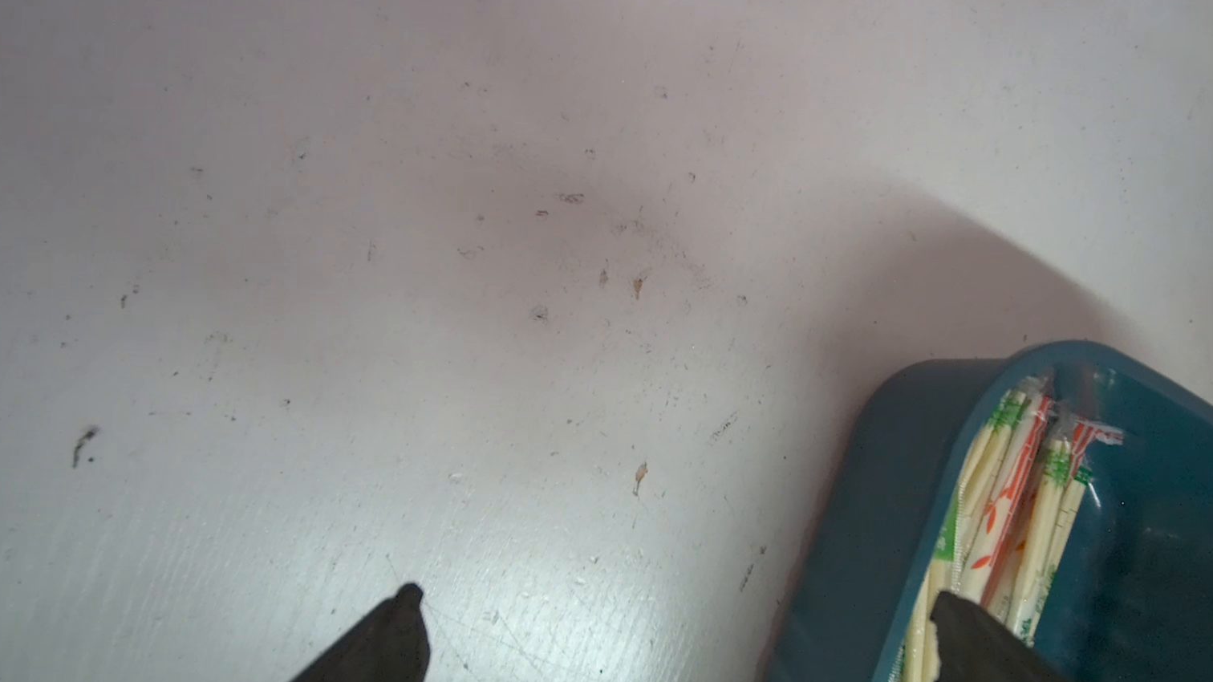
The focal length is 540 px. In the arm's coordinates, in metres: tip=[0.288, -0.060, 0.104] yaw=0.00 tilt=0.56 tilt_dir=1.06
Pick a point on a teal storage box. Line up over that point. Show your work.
Teal storage box: pixel (1174, 602)
Going straight down, the gripper lands at: (591, 490)
Offset right in the picture: about 0.231 m
Offset up in the picture: about -0.054 m
Picture right, in the arm's axes = (cos(yaw), sin(yaw)) = (cos(0.00), sin(0.00)) = (1.000, 0.000)
Picture up, in the arm's axes = (-sin(yaw), cos(yaw)) = (0.000, 1.000)
Move = offset right * picture right + offset up * picture up = 0.231 * (1.000, 0.000) + (-0.054) * (0.000, 1.000) = (0.231, -0.054) m
New position = tip + move = (0.288, -0.060) + (0.231, -0.054) = (0.519, -0.114) m
Distance to move = sqrt(0.231^2 + (-0.054)^2) = 0.237 m
Lined up to begin with (within 0.02 m)? 0.237 >= 0.02, so no
